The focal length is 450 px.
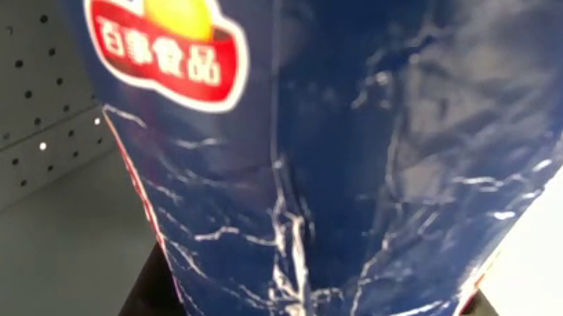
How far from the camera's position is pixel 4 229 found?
330 mm

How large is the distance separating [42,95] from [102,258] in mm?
130

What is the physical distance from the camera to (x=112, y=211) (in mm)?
365

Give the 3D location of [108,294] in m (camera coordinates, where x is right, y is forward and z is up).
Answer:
(-0.126, 0.312, -0.099)

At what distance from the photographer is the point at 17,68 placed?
0.301 m

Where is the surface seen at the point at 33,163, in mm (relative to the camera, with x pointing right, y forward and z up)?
(-198, 349, -4)

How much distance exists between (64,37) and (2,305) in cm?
19.2

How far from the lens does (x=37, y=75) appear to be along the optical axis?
316 mm

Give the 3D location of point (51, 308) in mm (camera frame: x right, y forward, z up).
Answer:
(-160, 295, -104)

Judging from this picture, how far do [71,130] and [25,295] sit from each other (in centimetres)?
13.7

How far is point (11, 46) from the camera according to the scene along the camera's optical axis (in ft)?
0.954

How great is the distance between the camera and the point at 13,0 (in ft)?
0.909

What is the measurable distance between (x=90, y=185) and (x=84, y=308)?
117 millimetres

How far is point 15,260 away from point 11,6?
175 mm

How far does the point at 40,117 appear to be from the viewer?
336mm

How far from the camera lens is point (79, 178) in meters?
0.382

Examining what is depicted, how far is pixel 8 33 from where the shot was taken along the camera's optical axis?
0.286m
